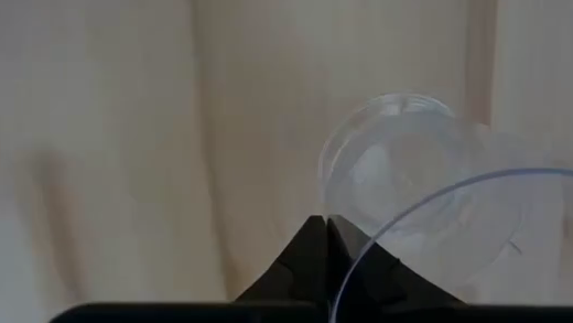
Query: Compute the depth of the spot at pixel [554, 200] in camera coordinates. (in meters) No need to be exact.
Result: 0.18 meters
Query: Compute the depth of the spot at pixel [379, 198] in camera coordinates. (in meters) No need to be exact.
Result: 0.18 meters
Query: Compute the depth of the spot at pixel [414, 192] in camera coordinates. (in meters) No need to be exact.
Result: 0.18 meters
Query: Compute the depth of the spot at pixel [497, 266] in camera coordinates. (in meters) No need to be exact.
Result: 0.19 meters
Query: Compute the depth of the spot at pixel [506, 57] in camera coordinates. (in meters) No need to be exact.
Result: 0.16 meters
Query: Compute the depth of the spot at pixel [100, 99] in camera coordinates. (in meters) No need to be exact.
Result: 0.16 meters
